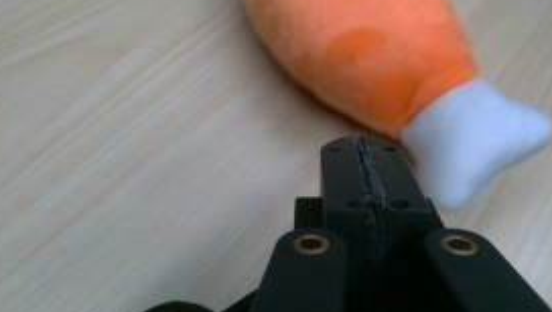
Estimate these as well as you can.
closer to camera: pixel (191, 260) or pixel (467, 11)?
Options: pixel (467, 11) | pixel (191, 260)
pixel (191, 260)

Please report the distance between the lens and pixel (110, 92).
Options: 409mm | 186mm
186mm

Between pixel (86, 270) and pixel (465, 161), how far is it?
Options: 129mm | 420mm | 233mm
129mm

